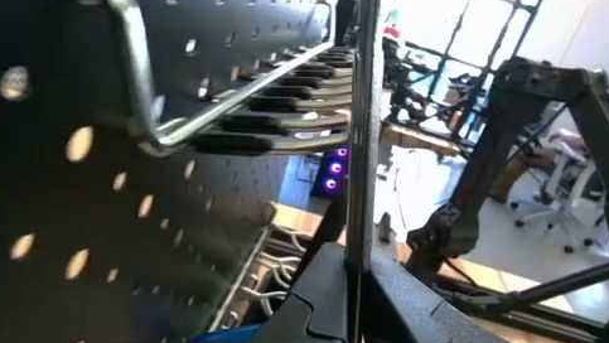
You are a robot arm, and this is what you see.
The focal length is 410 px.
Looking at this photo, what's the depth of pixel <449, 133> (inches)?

87.8 in.

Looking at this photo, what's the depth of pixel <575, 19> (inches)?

152.3 in.

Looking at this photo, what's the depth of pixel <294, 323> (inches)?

2.5 in.

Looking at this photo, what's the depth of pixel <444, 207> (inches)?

25.1 in.

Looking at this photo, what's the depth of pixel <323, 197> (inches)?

102.8 in.

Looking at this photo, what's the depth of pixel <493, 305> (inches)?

27.1 in.

